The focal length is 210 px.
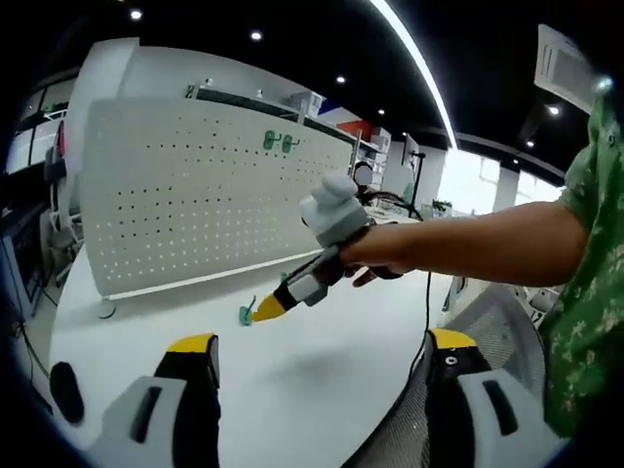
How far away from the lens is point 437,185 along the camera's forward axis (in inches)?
179.24

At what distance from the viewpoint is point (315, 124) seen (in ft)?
9.391

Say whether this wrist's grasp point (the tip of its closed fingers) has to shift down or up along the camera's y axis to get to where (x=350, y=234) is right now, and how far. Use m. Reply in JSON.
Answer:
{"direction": "up", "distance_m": 0.056}

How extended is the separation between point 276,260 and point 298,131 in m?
0.348

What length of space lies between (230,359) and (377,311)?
0.317 metres

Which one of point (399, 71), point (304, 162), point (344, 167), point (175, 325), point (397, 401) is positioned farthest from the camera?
point (399, 71)

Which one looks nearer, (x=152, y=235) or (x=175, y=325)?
(x=175, y=325)

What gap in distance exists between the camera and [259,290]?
0.427m

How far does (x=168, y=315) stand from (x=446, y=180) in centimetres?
569.6

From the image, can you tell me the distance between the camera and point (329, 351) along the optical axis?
0.299 metres

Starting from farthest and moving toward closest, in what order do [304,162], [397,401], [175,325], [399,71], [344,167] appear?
[399,71]
[344,167]
[304,162]
[175,325]
[397,401]

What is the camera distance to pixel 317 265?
0.226 meters

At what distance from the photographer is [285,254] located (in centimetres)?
58.0

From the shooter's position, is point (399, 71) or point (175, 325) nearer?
point (175, 325)

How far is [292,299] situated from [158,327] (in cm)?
25.5

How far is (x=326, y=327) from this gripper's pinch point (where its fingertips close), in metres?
0.257

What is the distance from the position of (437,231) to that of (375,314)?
0.893ft

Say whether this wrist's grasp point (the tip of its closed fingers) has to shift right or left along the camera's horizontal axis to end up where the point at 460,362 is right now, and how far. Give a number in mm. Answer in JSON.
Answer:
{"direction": "right", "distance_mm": 64}

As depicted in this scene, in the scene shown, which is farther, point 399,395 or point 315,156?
point 315,156

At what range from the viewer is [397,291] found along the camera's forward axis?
52.4cm

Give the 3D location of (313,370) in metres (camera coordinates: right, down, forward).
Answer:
(-0.008, 0.192, 0.256)

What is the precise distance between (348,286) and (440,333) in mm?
432

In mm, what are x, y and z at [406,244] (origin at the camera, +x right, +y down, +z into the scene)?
(96, 5, 212)

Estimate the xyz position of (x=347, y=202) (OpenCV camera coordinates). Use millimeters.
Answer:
(32, -41, 226)

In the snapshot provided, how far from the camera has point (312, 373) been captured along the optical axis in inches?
9.85

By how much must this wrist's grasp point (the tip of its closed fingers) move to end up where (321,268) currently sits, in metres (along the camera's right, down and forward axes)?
(0.005, -0.018, 0.102)

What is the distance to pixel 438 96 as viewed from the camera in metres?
2.067
